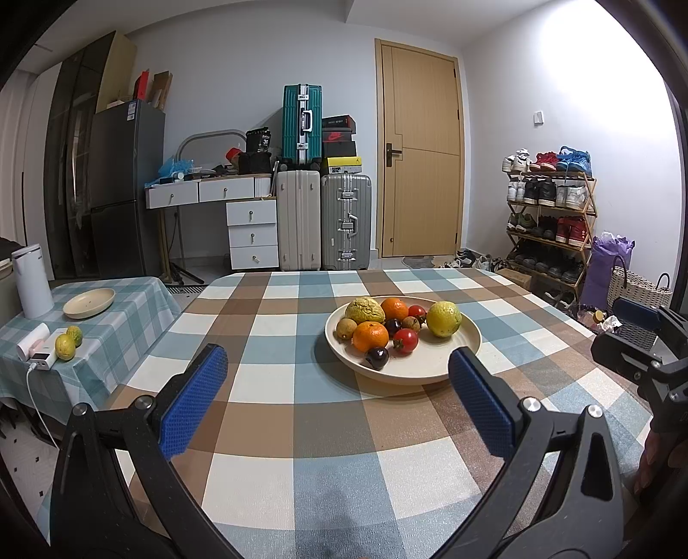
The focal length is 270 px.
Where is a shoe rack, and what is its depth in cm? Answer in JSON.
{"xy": [524, 175], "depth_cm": 143.1}
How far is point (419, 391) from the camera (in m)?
0.24
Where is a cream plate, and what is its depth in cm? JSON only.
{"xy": [424, 365], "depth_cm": 27.6}
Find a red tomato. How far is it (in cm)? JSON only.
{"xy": [404, 340], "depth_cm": 29.1}
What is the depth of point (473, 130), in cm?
222.9
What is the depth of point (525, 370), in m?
0.25
